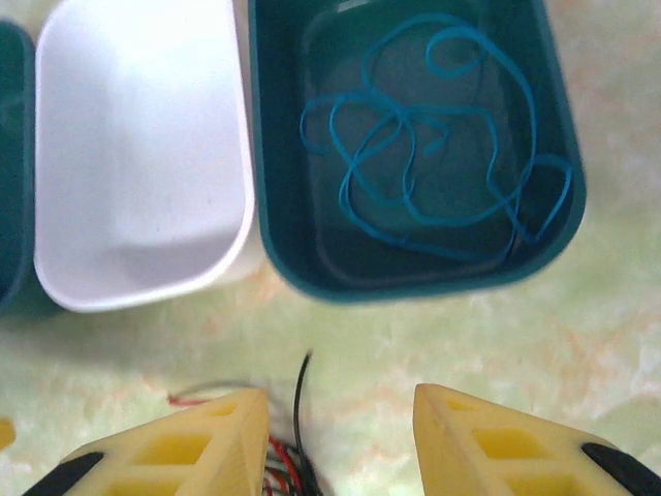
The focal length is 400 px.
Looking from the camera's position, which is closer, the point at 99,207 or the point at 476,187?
the point at 476,187

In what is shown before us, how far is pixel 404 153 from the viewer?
0.275m

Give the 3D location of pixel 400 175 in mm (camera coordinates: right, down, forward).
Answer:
(45, -50, 273)

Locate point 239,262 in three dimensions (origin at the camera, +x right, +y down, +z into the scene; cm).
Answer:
(-5.7, 0.9, 24.2)

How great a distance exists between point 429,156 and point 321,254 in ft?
0.321

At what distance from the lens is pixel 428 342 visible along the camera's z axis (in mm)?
253

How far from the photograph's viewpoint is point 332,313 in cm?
27.2

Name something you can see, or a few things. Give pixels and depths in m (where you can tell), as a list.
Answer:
- teal bin (413,284)
- blue-teal cable (413,155)
- white bin (133,155): 0.337 m

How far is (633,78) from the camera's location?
0.249m

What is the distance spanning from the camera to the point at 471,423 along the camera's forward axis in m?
0.071

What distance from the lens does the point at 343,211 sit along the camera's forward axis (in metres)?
0.276

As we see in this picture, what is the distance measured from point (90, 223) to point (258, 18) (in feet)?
0.646

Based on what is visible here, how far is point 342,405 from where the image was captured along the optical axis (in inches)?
10.22

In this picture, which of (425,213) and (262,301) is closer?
(425,213)

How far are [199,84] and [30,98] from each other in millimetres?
121

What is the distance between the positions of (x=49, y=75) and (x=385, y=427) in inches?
13.77

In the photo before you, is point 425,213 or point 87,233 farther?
point 87,233

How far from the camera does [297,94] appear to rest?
11.69 inches
